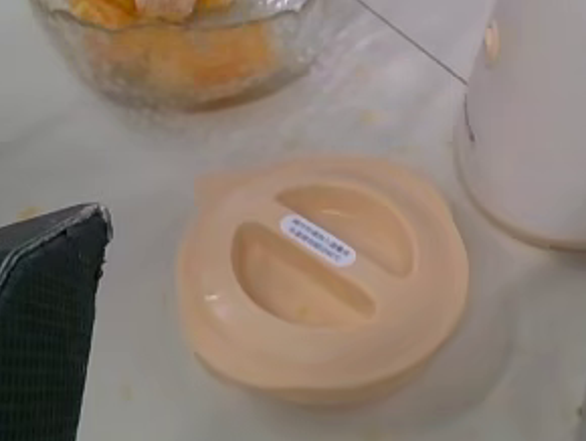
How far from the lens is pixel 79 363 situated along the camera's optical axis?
90 millimetres

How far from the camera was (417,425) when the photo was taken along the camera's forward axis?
32.1 centimetres

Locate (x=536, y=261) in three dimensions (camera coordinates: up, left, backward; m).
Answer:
(-0.019, -0.116, -0.377)

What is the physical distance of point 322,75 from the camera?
0.471 m

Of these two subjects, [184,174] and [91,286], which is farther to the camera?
[184,174]

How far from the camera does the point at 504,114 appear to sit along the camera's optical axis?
1.150 feet

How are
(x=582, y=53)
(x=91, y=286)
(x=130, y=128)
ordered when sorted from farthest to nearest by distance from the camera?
(x=130, y=128), (x=582, y=53), (x=91, y=286)

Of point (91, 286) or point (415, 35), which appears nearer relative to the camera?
point (91, 286)

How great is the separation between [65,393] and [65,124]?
37.2 cm

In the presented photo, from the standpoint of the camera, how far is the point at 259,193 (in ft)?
1.233

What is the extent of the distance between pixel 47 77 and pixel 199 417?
0.778ft

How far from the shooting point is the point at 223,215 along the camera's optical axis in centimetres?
36.9

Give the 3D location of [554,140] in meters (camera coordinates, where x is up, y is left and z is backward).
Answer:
(0.035, -0.113, -0.339)

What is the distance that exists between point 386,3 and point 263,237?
23.6 centimetres

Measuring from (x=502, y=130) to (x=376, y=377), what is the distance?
0.125m

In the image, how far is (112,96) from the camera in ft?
1.463

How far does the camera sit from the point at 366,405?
327 millimetres

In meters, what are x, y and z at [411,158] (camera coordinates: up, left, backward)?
(0.034, -0.064, -0.427)

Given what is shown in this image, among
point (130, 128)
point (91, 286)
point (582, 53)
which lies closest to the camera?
point (91, 286)

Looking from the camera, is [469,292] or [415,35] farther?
[415,35]

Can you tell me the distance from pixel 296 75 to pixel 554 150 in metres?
0.172

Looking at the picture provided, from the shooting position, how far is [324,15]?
17.56 inches
